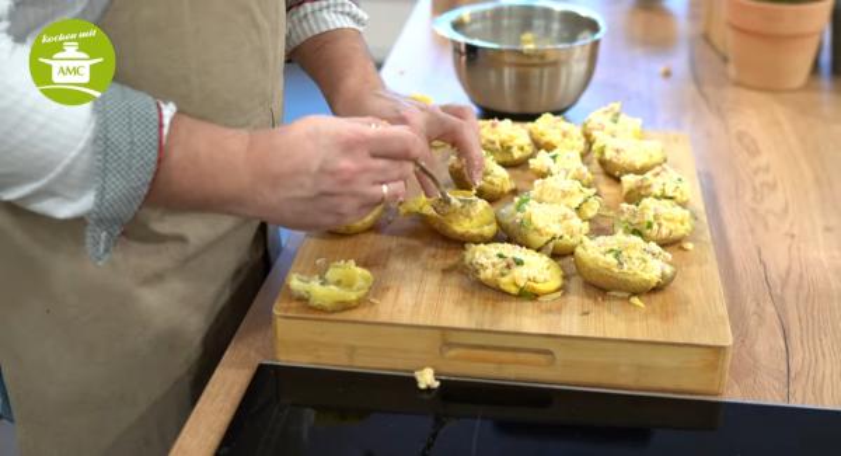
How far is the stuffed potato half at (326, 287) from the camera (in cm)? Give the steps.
Endpoints: (293, 296), (372, 274)
Real span ≈ 9.2 cm
Span in the image = √((372 − 293)² + (296 − 274)²) = 82 px
Focal length ≈ 940 px
Depth = focal length × real span / span in the image = 940 × 9.2 / 82 = 105.5 cm
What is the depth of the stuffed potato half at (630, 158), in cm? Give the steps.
Endpoints: (596, 159), (663, 147)
Real span ≈ 10.2 cm
Span in the image = √((663 − 596)² + (159 − 147)²) = 68 px
Depth = focal length × real span / span in the image = 940 × 10.2 / 68 = 141.0 cm
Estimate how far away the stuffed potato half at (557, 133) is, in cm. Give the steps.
Endpoints: (528, 130), (584, 136)
Real span ≈ 8.8 cm
Span in the image = √((584 − 528)² + (136 − 130)²) = 56 px
Depth = focal length × real span / span in the image = 940 × 8.8 / 56 = 147.7 cm
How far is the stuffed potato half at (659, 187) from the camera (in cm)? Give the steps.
Endpoints: (620, 182), (688, 185)
Real span ≈ 9.5 cm
Span in the image = √((688 − 620)² + (185 − 182)²) = 68 px
Depth = focal length × real span / span in the image = 940 × 9.5 / 68 = 131.3 cm
